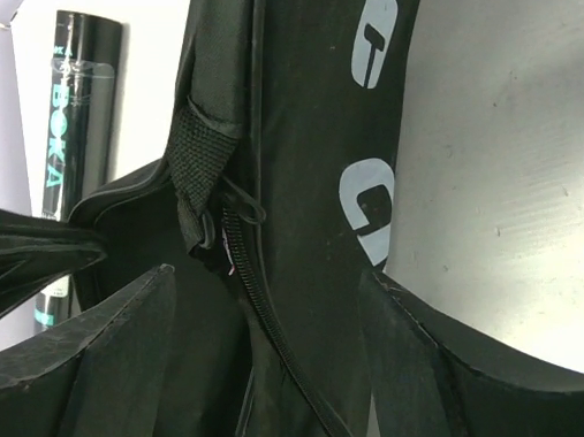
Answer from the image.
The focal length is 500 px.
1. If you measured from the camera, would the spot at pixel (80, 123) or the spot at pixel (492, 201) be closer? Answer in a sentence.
The closer one is the spot at pixel (492, 201).
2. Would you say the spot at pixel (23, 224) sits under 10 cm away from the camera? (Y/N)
N.
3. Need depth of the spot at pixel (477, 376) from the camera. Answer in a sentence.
That's 7.0 cm.
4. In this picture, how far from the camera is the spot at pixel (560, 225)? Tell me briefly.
Around 25.0 cm.
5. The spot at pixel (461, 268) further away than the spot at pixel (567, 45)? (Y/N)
Y.
